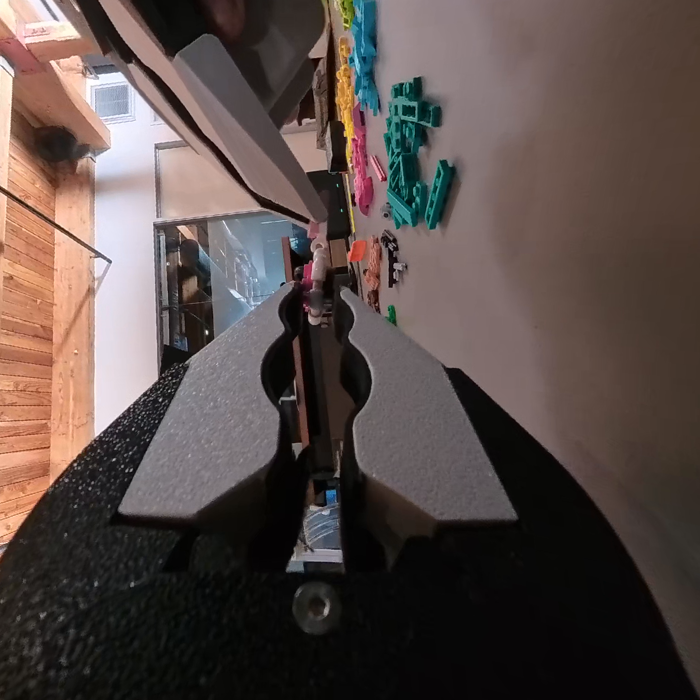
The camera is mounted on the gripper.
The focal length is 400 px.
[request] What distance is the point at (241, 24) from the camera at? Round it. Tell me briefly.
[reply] Roughly 12 centimeters.
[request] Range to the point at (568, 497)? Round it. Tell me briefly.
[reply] I'd estimate 7 centimeters.
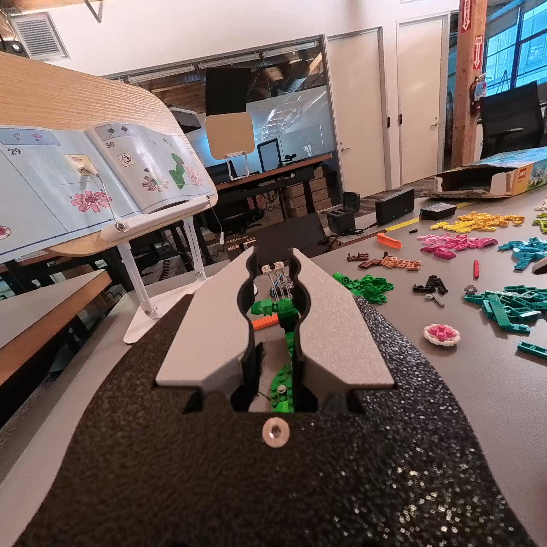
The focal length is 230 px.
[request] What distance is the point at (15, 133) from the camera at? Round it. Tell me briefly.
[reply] Roughly 24 centimeters.
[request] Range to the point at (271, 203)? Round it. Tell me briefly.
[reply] I'd estimate 406 centimeters.
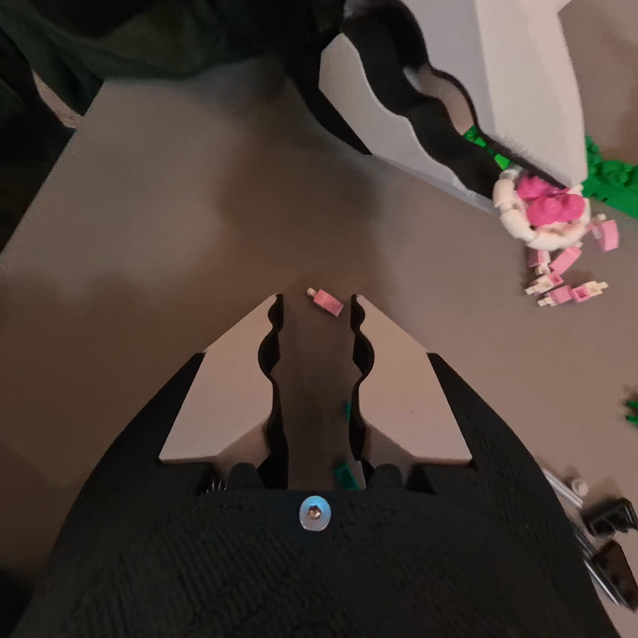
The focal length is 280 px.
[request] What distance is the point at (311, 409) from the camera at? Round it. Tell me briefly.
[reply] Roughly 15 centimeters.
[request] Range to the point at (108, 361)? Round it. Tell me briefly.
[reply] I'd estimate 15 centimeters.
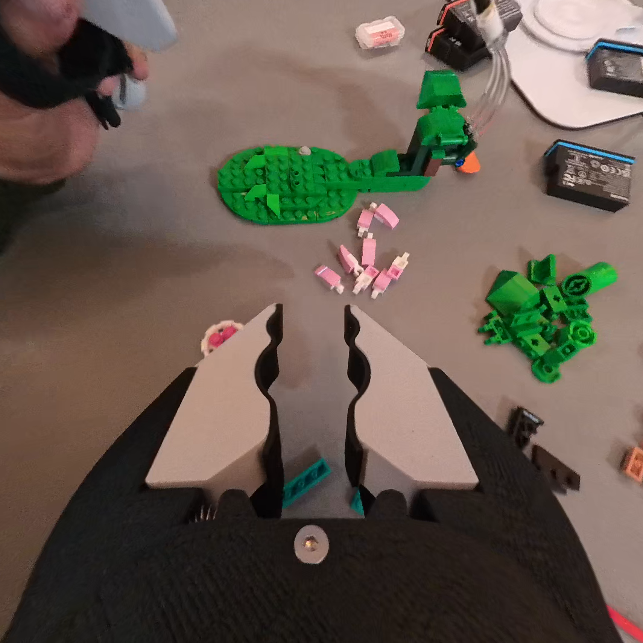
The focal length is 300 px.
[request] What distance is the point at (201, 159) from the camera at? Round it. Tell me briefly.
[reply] Roughly 22 centimeters.
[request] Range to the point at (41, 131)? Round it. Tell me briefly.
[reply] I'd estimate 13 centimeters.
